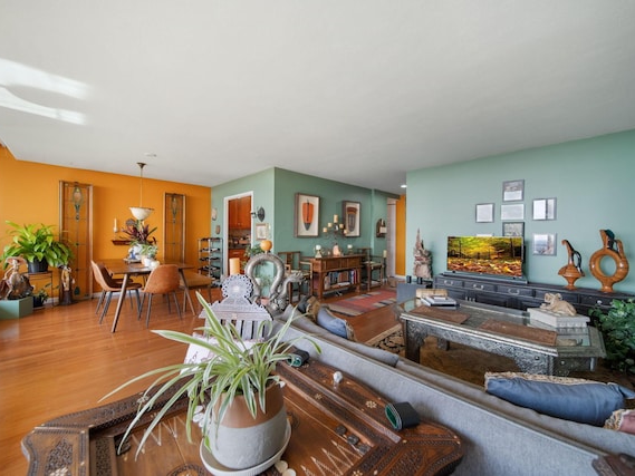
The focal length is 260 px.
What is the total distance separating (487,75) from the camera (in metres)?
1.88

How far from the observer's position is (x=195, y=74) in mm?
1985

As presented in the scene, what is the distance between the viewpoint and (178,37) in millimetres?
1623

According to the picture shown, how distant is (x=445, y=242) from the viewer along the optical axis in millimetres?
4199

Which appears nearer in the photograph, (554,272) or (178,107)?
(178,107)

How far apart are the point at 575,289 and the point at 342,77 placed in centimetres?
345

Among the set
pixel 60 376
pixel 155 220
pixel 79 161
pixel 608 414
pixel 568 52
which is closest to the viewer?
pixel 608 414

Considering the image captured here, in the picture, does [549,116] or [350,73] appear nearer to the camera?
[350,73]

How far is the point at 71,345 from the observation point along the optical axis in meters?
2.90

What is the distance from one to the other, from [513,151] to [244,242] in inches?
244

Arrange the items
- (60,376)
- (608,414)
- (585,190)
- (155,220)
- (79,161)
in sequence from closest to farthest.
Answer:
(608,414) → (60,376) → (585,190) → (79,161) → (155,220)

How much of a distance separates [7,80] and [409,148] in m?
3.92

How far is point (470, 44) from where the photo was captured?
1580 millimetres

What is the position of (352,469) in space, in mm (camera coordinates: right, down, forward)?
(89, 581, 653)

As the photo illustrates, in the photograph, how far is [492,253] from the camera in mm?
3584

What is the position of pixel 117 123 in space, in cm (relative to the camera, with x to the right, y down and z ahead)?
(-212, -123, 289)

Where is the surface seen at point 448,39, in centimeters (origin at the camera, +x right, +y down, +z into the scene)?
(80, -120, 155)

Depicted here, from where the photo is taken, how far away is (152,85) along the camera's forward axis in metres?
2.14

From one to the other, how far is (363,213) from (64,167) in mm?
5848

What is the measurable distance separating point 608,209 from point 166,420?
4490 millimetres

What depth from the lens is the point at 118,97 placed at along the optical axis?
234cm

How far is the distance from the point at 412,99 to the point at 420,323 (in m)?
1.95

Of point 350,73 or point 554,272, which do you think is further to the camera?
point 554,272
